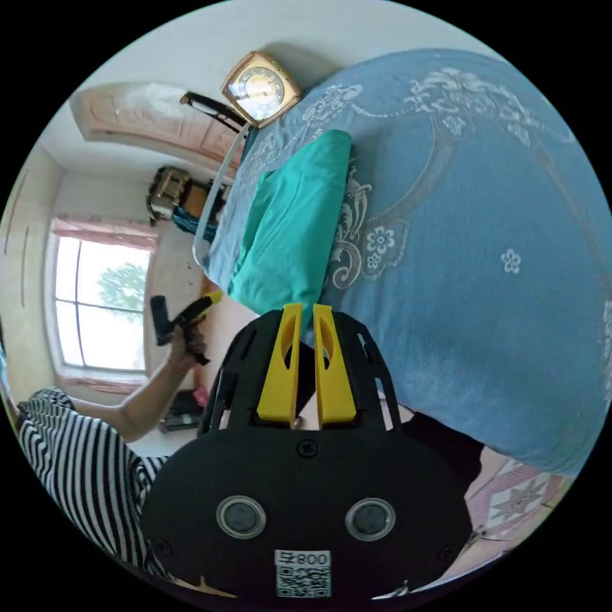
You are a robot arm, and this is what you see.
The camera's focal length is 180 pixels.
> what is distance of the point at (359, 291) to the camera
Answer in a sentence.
The distance between the lens and the point at (359, 291) is 8.8 in.
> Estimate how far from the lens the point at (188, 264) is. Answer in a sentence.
Looking through the camera, the point at (188, 264) is about 102.9 in away.
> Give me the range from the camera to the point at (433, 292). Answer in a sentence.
The point at (433, 292) is at a depth of 6.3 in.
